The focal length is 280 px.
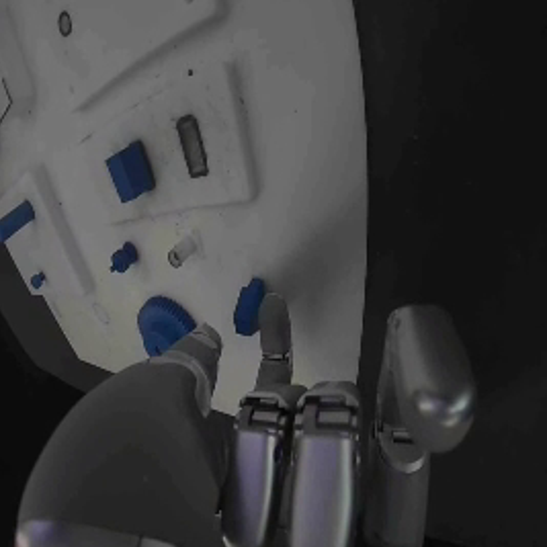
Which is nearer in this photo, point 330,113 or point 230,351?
point 330,113

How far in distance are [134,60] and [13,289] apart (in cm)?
46.8

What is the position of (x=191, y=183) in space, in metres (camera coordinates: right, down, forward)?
(-0.040, -0.038, 0.138)

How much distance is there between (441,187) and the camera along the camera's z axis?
0.112m

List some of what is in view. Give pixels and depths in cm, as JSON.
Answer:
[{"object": "small blue peg", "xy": [250, 300], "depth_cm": 15.1}, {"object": "knob", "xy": [160, 326], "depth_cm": 19.8}]

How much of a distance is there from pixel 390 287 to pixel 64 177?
231 millimetres

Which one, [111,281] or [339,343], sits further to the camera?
[111,281]

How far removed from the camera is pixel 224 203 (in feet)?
0.485

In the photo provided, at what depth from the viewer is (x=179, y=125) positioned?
124mm

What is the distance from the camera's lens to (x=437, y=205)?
0.380ft

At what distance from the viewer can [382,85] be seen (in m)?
0.105

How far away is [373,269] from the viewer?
0.140m

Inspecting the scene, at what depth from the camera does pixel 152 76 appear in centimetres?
12.5

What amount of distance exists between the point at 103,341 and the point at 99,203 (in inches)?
6.55

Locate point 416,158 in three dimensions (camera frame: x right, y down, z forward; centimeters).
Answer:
(6.0, -4.0, 11.2)

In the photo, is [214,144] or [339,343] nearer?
[214,144]

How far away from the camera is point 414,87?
0.329 ft

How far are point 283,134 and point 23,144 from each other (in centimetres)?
22.3
